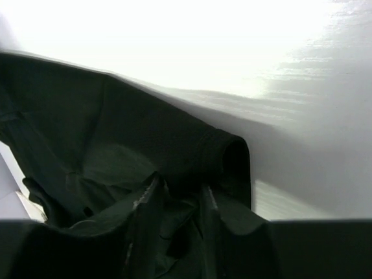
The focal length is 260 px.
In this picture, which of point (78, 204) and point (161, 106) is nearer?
point (161, 106)

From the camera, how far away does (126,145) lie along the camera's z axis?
0.577ft

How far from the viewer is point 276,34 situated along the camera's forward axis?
0.102 metres

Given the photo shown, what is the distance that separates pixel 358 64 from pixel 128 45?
0.415 feet

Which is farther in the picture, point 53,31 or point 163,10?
point 53,31

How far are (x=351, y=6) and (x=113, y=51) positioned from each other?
14.0 cm

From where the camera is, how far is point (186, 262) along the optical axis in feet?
0.706

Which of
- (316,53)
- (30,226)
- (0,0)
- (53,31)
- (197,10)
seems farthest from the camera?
(0,0)

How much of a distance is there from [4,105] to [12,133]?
0.081m

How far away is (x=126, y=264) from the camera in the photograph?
0.065m

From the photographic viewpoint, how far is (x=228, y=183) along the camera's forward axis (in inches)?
5.60

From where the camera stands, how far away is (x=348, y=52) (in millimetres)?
88

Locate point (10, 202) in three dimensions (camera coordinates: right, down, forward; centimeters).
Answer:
(-53.1, 19.3, 77.4)

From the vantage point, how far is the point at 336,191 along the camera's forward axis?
114 millimetres

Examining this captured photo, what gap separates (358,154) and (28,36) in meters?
0.292

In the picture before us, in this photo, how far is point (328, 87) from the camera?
97 millimetres

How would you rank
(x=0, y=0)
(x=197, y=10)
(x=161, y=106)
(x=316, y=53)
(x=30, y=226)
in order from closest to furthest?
(x=30, y=226)
(x=316, y=53)
(x=197, y=10)
(x=161, y=106)
(x=0, y=0)

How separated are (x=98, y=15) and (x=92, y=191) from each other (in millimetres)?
180

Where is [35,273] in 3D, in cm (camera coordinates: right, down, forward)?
(-2.0, 1.8, 3.4)

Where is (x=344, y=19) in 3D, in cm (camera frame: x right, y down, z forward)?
(5.4, -4.1, 8.5)

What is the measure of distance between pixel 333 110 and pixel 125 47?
5.02 inches

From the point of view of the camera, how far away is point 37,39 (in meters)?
0.243

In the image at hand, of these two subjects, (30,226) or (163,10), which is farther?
(163,10)
